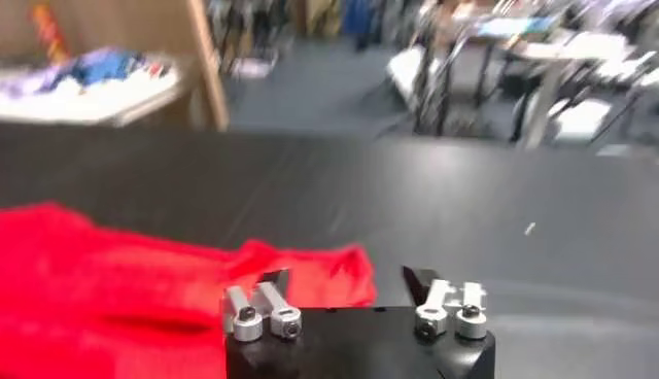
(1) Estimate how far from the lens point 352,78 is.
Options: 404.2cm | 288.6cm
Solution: 404.2cm
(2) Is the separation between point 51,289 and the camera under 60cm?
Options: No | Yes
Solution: Yes
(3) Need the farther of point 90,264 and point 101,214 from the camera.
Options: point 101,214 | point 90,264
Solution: point 101,214
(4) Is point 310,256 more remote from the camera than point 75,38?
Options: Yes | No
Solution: No
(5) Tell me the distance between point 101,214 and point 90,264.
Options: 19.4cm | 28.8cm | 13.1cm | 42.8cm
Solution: 13.1cm
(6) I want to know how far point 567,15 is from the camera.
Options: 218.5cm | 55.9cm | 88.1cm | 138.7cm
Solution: 218.5cm
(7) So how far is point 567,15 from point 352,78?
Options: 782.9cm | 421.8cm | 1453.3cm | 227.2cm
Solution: 227.2cm
